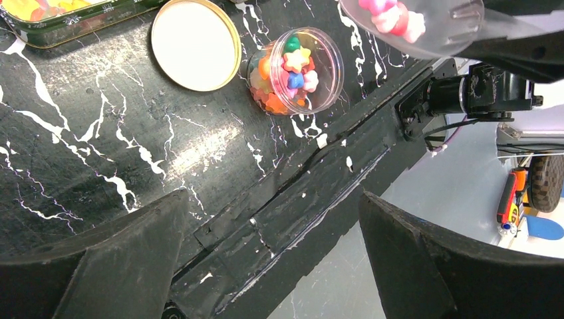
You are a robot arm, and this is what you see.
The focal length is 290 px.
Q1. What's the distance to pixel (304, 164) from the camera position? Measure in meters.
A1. 0.372 m

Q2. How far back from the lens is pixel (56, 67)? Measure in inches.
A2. 8.6 in

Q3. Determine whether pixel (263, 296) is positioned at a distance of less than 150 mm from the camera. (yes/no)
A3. No

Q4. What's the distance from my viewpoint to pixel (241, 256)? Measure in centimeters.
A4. 32.6 cm

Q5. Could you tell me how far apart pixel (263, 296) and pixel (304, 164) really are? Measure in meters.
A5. 0.168 m

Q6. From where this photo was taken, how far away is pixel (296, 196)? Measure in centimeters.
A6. 36.4 cm

